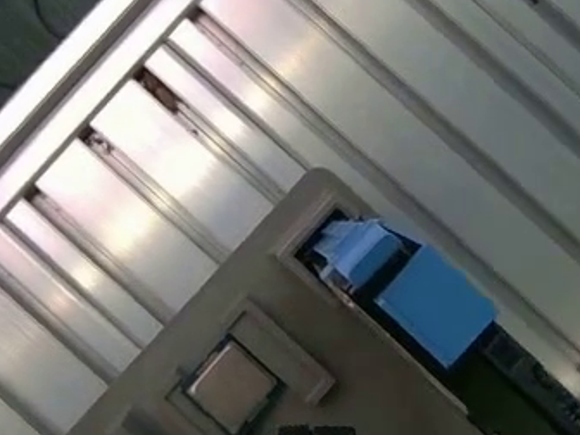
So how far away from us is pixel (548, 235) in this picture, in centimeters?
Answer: About 34.5 cm from the camera.
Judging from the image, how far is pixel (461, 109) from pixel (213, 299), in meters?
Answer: That's roughly 0.154 m.
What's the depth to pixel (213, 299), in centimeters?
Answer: The camera is 32.8 cm from pixel (213, 299).
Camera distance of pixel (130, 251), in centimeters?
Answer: I'd estimate 33.6 cm.
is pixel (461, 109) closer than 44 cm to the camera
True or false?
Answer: true
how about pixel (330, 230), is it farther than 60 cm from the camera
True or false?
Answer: false
